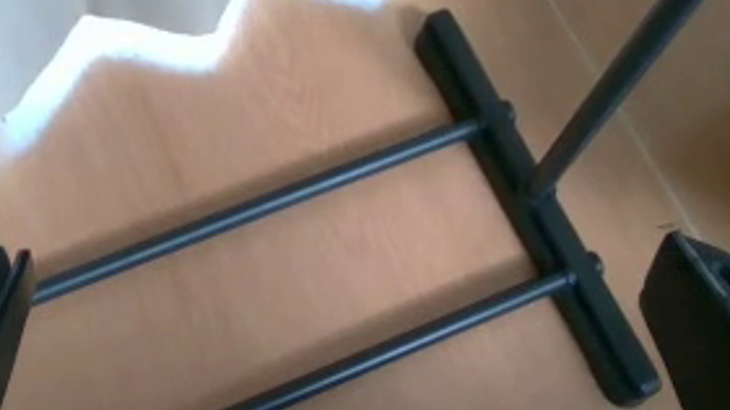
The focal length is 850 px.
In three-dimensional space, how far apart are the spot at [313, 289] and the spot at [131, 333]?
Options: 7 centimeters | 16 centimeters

16 centimeters

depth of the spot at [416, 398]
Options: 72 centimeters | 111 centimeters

72 centimeters

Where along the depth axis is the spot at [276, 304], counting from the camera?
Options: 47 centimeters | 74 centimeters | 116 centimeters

74 centimeters

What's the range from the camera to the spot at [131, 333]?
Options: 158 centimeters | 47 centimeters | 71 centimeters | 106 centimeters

71 centimeters

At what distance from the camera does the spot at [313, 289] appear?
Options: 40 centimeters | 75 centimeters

75 centimeters

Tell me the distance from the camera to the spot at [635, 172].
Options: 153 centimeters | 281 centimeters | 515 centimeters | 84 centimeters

84 centimeters

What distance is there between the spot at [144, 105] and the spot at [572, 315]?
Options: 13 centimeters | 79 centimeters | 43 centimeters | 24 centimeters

43 centimeters

